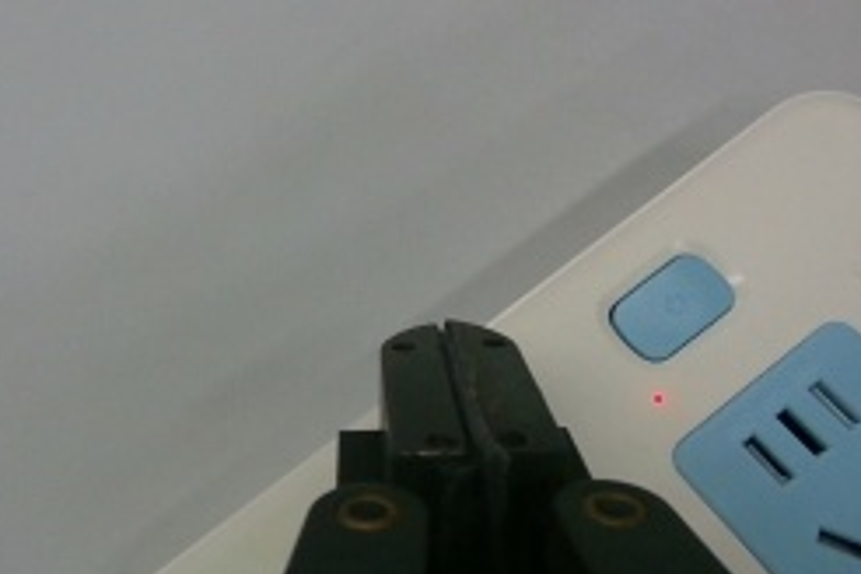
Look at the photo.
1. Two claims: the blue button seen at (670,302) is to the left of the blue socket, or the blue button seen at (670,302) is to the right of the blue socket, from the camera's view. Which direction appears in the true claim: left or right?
left
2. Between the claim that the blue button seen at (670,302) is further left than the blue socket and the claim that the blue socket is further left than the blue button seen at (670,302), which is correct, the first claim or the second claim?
the first claim
